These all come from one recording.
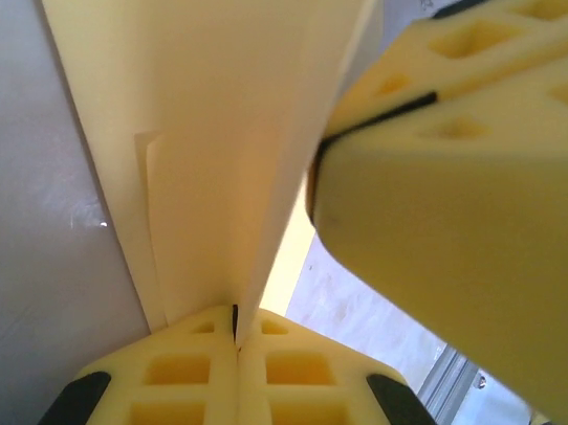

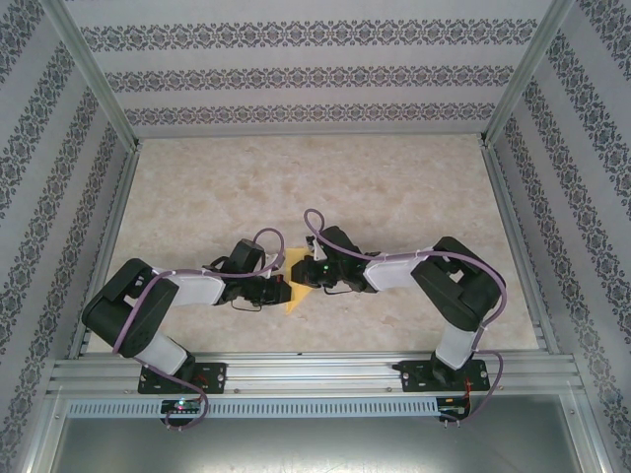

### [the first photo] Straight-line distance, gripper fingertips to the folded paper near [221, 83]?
5.5cm

